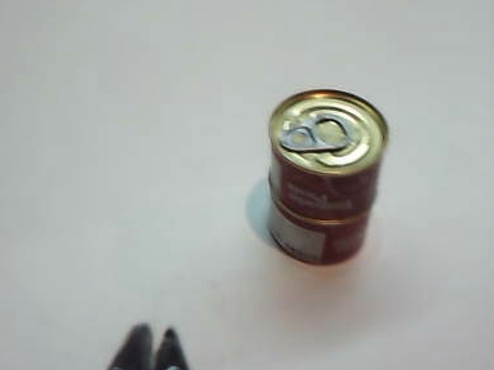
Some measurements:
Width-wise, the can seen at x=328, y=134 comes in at 4.9 centimeters.
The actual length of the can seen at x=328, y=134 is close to 8.8 centimeters.
